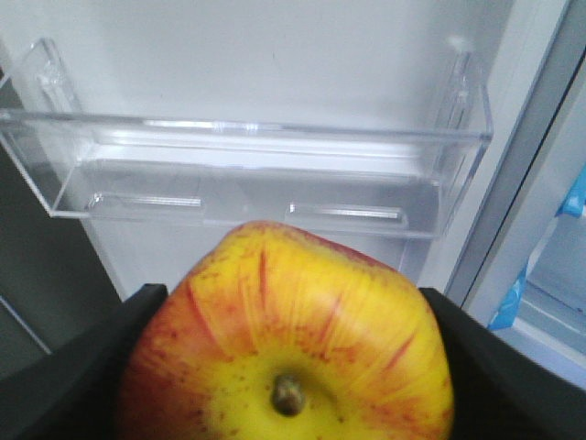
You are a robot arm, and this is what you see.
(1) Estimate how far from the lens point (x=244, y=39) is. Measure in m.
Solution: about 0.280 m
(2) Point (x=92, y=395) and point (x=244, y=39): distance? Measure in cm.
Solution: about 24.5 cm
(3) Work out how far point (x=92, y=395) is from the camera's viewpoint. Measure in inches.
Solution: about 2.9 in
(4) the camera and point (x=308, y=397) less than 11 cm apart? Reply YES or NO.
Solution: YES
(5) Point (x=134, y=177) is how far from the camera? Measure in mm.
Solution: about 336 mm
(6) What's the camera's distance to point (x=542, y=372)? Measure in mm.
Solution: about 79 mm
